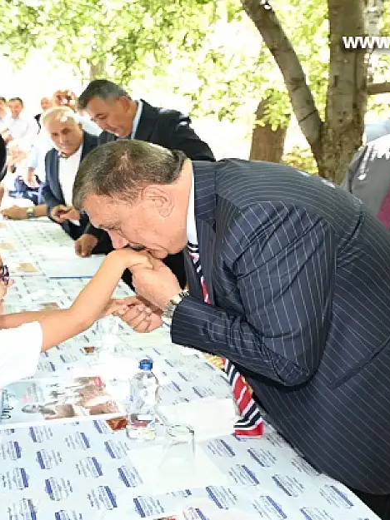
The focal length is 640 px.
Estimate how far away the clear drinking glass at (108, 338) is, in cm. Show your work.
Edges: (108, 316), (106, 359)
True span ≈ 16.8 cm
Apparent span = √((108 - 106)² + (359 - 316)²) = 43 px
Depth = focal length × true span / apparent span = 640 × 16.8 / 43 = 250.0 cm
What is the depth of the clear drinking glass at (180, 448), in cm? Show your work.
Edges: (177, 424), (177, 471)
True span ≈ 11.8 cm
Apparent span = 471 - 424 = 47 px
Depth = focal length × true span / apparent span = 640 × 11.8 / 47 = 160.7 cm
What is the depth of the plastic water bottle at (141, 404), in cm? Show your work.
Edges: (147, 358), (139, 439)
True span ≈ 23.3 cm
Apparent span = √((147 - 139)² + (439 - 358)²) = 81 px
Depth = focal length × true span / apparent span = 640 × 23.3 / 81 = 184.1 cm
